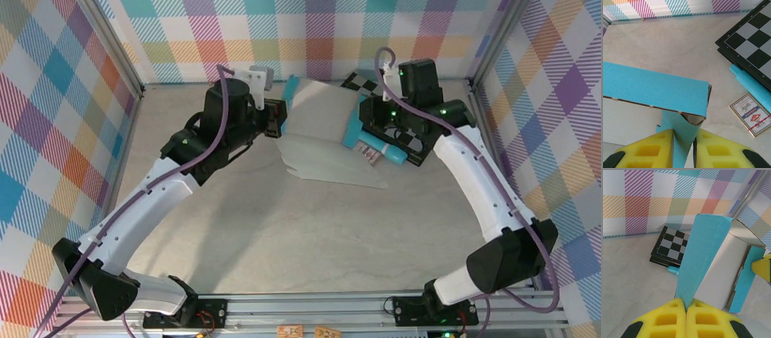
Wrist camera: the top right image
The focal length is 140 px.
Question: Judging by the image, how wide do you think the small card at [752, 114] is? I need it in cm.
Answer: Approximately 5.7 cm

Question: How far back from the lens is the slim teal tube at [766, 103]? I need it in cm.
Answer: Approximately 30.2 cm

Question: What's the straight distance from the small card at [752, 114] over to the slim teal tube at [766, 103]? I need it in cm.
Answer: Approximately 4.0 cm

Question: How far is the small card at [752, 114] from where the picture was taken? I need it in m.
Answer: Approximately 0.317 m

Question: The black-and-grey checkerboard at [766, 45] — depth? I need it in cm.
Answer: Approximately 33.2 cm

